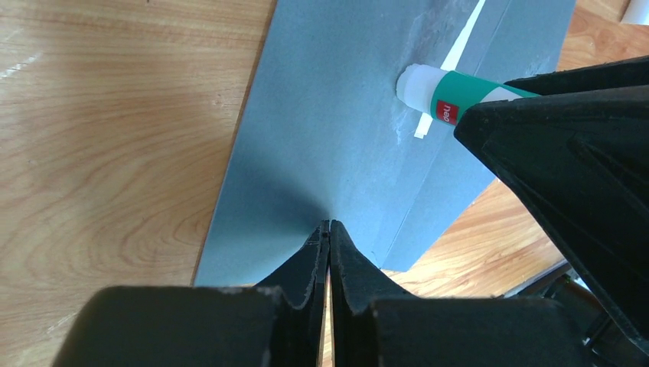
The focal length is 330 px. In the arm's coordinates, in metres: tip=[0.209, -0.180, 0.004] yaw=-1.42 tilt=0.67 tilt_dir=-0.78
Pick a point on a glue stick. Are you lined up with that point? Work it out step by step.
Glue stick: pixel (440, 92)
Spot straight below the gripper: (324, 222)
Offset right in the image ≈ 0.034 m
Offset up in the image ≈ 0.060 m
Image right, in the arm's axes = (cos(yaw), sin(yaw)) = (cos(-1.42), sin(-1.42)) = (0.150, -0.989)
Image up, in the arm's axes = (-sin(yaw), cos(yaw)) = (0.989, 0.150)
Move = offset right · image right + offset up · image up = 0.034 · (0.150, -0.989) + 0.060 · (0.989, 0.150) = (0.064, -0.025) m
Goal = tip + move = (0.209, -0.180) + (0.064, -0.025) = (0.273, -0.205) m
Length of the move = √(0.064² + (-0.025)²) = 0.069 m
Lined up (within 0.02 m)? 0.069 ≥ 0.02, so no
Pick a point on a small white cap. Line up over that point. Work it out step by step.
Small white cap: pixel (418, 82)
Spot straight below the gripper: (324, 222)
Offset right in the image ≈ 0.035 m
Offset up in the image ≈ 0.061 m
Image right, in the arm's axes = (cos(yaw), sin(yaw)) = (cos(-1.42), sin(-1.42)) = (0.150, -0.989)
Image up, in the arm's axes = (-sin(yaw), cos(yaw)) = (0.989, 0.150)
Move = offset right · image right + offset up · image up = 0.035 · (0.150, -0.989) + 0.061 · (0.989, 0.150) = (0.066, -0.025) m
Goal = tip + move = (0.209, -0.180) + (0.066, -0.025) = (0.275, -0.205) m
Length of the move = √(0.066² + (-0.025)²) = 0.071 m
Already lined up (within 0.02 m)? 0.071 ≥ 0.02, so no
